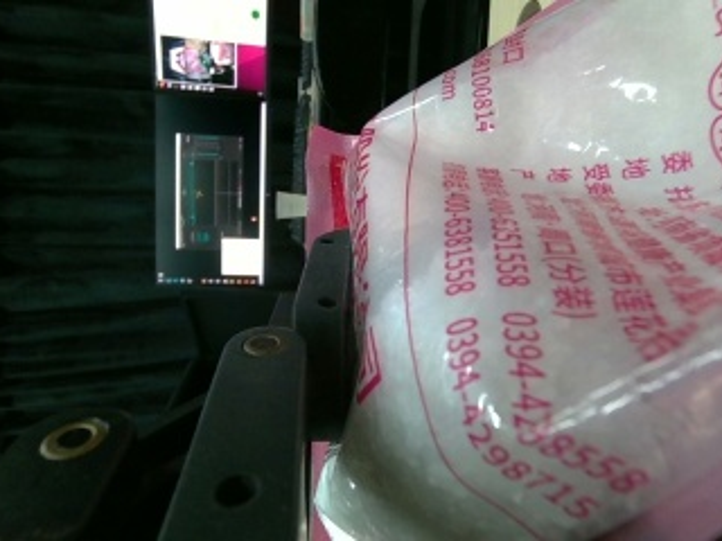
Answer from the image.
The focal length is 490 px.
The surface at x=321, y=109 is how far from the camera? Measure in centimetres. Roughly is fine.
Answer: ~129 centimetres
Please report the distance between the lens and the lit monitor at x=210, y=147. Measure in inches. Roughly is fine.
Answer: ~70 inches
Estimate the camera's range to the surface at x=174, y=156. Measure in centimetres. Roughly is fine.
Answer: ~179 centimetres
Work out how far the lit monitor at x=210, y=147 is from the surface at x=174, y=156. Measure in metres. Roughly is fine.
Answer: ~0.13 metres
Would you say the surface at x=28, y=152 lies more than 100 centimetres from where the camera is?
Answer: Yes
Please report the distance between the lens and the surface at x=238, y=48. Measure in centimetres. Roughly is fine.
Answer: ~178 centimetres
